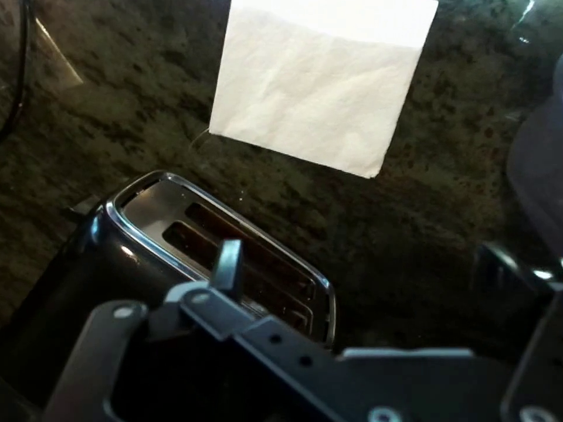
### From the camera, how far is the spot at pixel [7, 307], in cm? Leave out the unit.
55.3

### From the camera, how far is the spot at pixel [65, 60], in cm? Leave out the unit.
40.6

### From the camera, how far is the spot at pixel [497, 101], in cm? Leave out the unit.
35.5

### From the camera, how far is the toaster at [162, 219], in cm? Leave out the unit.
33.8

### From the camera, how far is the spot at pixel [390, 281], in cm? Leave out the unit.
44.0

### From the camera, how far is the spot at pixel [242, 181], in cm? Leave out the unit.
42.2

